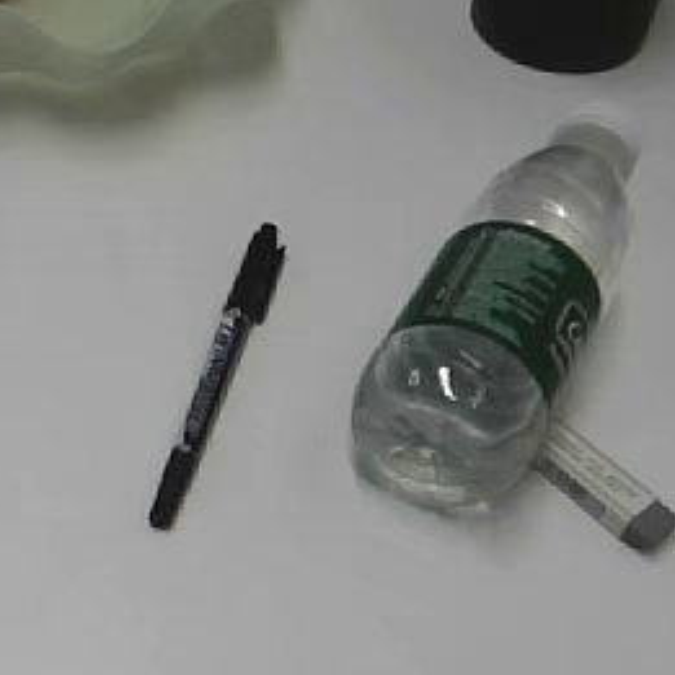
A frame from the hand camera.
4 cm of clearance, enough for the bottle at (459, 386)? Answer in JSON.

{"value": false}

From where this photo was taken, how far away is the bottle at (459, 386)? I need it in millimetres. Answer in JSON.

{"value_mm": 388}

